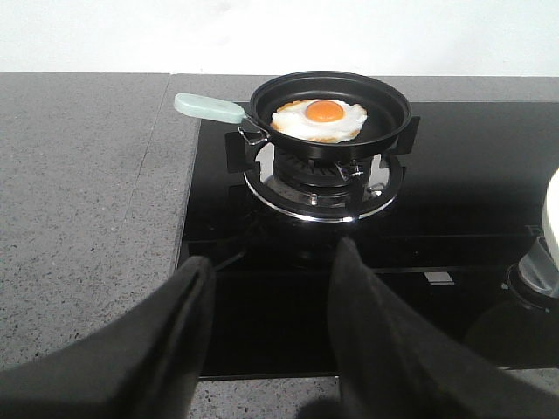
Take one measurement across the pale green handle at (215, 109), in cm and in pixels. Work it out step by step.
True size ~ 6.3 cm
Opposite edges: (174, 102), (244, 115)
Size in the image = sqrt((244 - 174)**2 + (115 - 102)**2) = 71 px
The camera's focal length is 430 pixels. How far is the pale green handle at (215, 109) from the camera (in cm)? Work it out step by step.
Depth = focal length * true size / size in the image = 430 * 6.3 / 71 = 38.2 cm
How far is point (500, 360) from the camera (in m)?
0.318
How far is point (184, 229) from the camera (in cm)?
41.6
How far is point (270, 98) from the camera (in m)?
0.471
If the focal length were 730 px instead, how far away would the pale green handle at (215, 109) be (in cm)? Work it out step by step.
Depth = focal length * true size / size in the image = 730 * 6.3 / 71 = 64.8 cm
